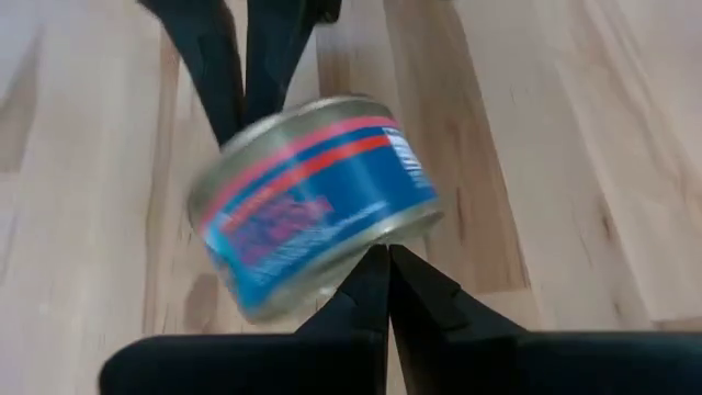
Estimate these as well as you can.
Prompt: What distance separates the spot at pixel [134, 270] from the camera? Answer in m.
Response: That's 0.179 meters.

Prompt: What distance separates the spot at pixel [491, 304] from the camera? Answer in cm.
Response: I'd say 15.6 centimeters.

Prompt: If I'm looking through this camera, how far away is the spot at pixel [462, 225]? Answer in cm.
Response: Roughly 16.9 centimeters from the viewpoint.

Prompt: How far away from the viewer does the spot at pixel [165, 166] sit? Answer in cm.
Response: It's about 19.8 centimeters away.

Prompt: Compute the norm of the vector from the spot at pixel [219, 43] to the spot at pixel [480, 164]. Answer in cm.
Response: Looks like 12.9 centimeters.

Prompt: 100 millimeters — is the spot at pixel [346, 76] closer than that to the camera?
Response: no

